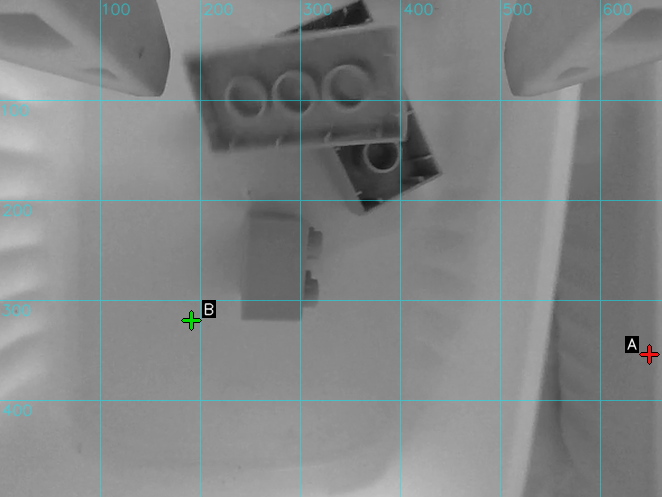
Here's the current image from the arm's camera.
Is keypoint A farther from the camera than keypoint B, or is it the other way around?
Keypoint B is deeper.

